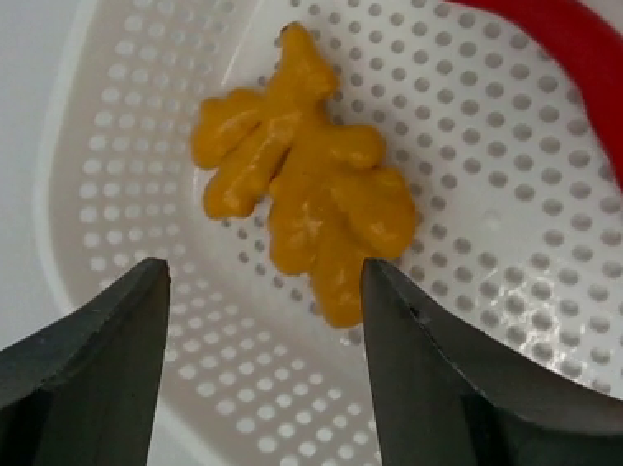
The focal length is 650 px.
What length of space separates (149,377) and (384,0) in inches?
8.49

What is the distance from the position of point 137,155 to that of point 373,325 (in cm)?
20.9

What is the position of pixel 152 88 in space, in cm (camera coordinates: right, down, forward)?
(-7.7, -7.0, 30.4)

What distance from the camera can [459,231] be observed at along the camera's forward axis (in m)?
0.278

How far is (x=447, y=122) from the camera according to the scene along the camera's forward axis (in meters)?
0.276

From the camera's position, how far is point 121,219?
314 millimetres

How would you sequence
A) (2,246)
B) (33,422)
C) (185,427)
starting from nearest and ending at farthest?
(33,422) < (185,427) < (2,246)

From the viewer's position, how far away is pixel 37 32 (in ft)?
1.353

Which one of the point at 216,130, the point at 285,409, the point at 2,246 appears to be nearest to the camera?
the point at 285,409

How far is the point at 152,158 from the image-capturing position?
0.322 metres

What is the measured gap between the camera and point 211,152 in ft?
1.022

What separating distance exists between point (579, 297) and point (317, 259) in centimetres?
10.6

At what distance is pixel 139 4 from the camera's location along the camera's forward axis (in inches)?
10.78

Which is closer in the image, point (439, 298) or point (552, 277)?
point (552, 277)

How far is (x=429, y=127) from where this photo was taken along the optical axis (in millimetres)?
280

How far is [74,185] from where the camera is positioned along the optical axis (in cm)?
29.4

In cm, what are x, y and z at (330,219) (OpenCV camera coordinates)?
(0.8, -0.6, 27.8)

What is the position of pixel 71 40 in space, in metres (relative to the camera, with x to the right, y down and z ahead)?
(-0.104, -0.084, 0.270)

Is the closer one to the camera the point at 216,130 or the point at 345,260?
the point at 345,260

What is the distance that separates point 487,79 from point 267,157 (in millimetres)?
102

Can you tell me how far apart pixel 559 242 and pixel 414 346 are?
180 millimetres

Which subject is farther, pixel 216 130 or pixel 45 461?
pixel 216 130

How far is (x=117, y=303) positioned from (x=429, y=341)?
52 millimetres
